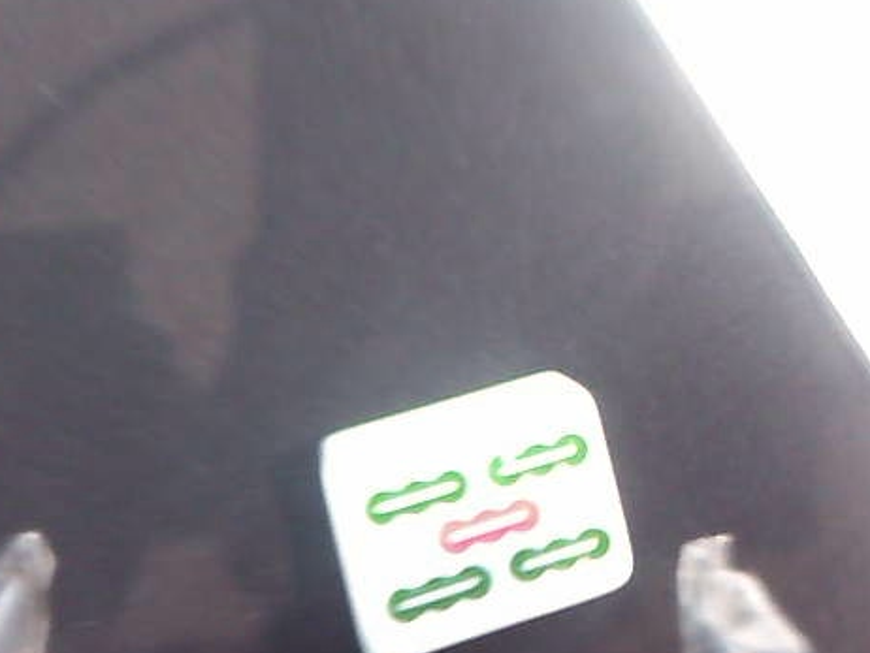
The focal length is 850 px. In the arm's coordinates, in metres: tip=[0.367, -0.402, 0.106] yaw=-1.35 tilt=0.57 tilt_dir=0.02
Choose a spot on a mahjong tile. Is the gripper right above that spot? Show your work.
Mahjong tile: at (473, 503)
Spot straight below the gripper: (349, 503)
Error right in the image ≈ 0.019 m
Error up in the image ≈ 0.000 m
Image right, in the arm's axes = (cos(yaw), sin(yaw)) = (cos(-1.35), sin(-1.35)) = (0.219, -0.976)
Image up, in the arm's axes = (-sin(yaw), cos(yaw)) = (0.976, 0.219)
Move = error right · image right + error up · image up = 0.019 · (0.219, -0.976) + 0.000 · (0.976, 0.219) = (0.004, -0.019) m
New position = tip + move = (0.367, -0.402) + (0.004, -0.019) = (0.371, -0.421) m
Distance to move = √(0.004² + (-0.019)²) = 0.019 m
Lined up (within 0.02 m)? 0.019 < 0.02, so yes
